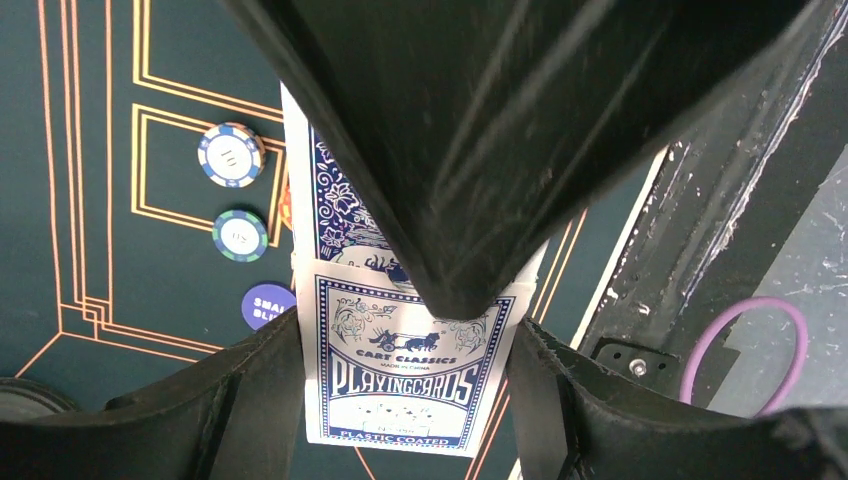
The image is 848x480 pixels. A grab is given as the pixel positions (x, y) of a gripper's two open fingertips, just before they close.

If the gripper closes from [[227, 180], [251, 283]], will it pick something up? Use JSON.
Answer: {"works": false, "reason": "blocked"}

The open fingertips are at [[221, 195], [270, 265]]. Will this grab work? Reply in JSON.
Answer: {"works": true}

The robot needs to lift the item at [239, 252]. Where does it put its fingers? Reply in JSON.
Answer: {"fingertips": [[213, 201], [273, 263]]}

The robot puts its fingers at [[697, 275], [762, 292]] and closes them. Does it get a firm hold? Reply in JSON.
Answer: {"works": false, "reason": "misses"}

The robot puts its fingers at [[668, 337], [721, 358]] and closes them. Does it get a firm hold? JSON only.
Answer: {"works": true}

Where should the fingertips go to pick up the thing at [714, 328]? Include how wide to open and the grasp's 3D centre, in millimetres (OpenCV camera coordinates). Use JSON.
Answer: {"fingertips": [[670, 333], [729, 352]], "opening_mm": 56, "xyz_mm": [218, 81, 344]}

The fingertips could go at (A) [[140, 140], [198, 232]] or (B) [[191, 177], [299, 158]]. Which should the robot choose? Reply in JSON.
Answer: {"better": "B", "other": "misses"}

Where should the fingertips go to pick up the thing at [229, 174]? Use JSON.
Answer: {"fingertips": [[217, 108], [260, 194]]}

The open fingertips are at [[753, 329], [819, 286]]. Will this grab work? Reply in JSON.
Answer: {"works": true}

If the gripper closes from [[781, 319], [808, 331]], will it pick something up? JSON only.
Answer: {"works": false, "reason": "slips"}

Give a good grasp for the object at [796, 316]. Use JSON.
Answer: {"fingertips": [[777, 333], [812, 316]]}

